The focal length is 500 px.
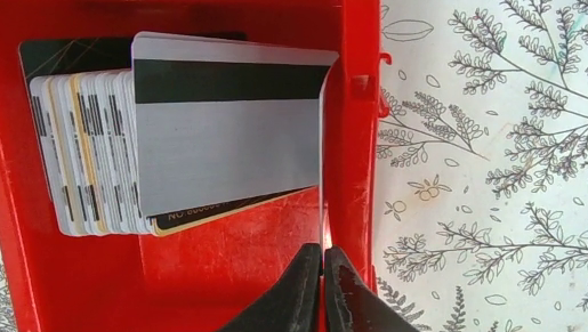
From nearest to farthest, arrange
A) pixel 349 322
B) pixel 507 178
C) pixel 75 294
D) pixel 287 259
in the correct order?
pixel 349 322 < pixel 75 294 < pixel 507 178 < pixel 287 259

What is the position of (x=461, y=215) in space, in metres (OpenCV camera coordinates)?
(0.077, 0.023, 0.222)

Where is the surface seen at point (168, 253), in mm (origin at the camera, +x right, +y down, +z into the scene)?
(-61, 43, 243)

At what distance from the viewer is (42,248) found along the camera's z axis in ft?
0.568

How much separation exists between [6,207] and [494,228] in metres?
0.195

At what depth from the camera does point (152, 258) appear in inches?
9.64

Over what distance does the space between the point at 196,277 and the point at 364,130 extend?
0.447 ft

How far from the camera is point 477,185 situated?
0.218m

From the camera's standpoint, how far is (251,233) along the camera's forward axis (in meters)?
0.234

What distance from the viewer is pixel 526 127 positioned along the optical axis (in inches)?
8.20

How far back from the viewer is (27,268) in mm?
167

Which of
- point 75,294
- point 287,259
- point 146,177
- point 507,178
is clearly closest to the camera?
point 146,177

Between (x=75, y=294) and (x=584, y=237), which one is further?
(x=584, y=237)

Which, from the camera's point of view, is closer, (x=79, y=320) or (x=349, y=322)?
(x=349, y=322)

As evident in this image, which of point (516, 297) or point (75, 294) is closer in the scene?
point (75, 294)

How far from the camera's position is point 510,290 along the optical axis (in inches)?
9.04

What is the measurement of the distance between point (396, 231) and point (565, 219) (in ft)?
0.254

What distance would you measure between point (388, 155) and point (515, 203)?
62 mm

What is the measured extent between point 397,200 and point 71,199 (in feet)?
0.439

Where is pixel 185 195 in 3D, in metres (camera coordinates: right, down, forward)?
(-0.034, 0.010, 0.161)

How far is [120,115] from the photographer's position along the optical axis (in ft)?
0.512

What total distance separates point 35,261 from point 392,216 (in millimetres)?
144

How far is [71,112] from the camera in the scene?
15.8cm
